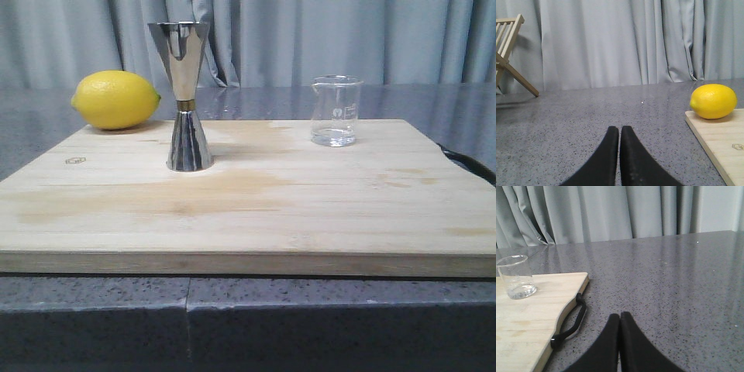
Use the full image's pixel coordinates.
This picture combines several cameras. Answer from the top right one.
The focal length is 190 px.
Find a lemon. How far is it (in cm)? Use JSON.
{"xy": [713, 101], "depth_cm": 33.2}
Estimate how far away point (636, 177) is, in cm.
6.6
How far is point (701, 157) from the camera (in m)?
0.29
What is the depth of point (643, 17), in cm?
68.0
